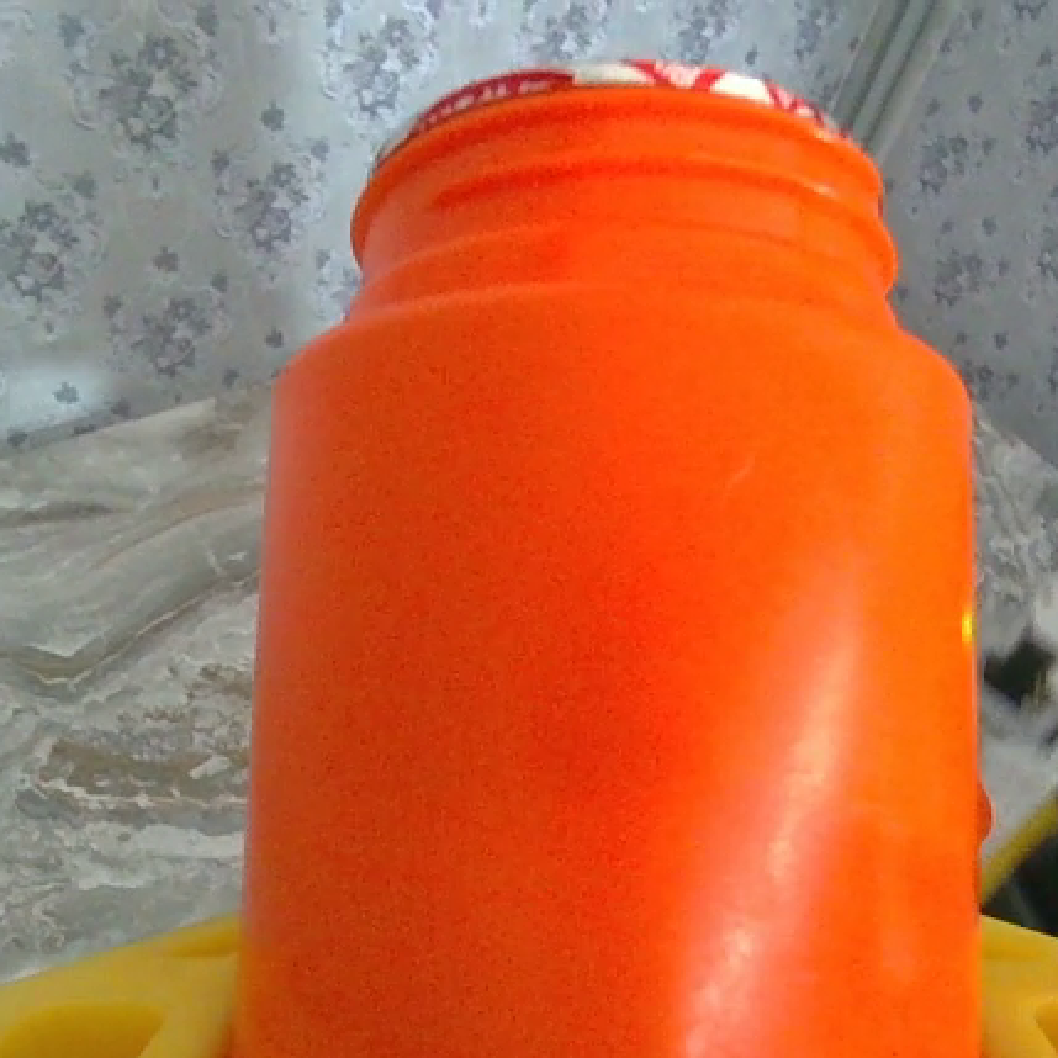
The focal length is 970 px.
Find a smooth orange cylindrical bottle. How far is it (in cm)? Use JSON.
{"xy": [607, 893], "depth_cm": 5.2}
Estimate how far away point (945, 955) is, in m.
0.059
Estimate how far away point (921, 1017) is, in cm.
5.7
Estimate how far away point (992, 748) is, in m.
0.511
